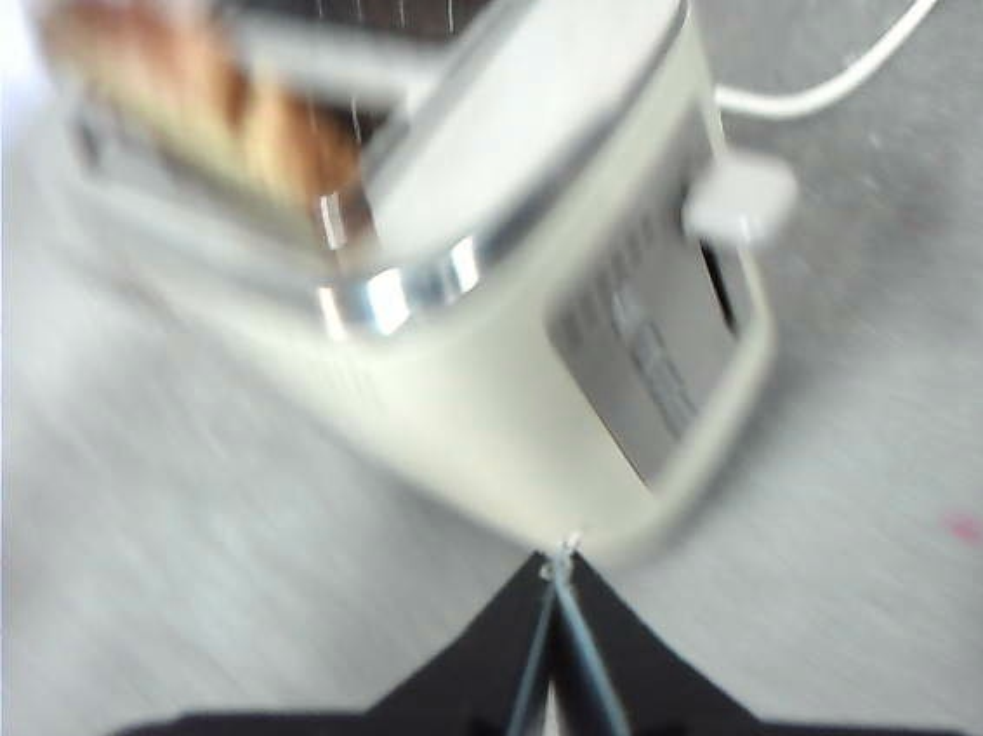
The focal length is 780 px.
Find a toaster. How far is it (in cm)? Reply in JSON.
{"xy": [542, 339], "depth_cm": 21.3}
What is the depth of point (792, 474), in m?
0.326
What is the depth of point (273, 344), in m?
0.257
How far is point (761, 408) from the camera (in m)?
0.346
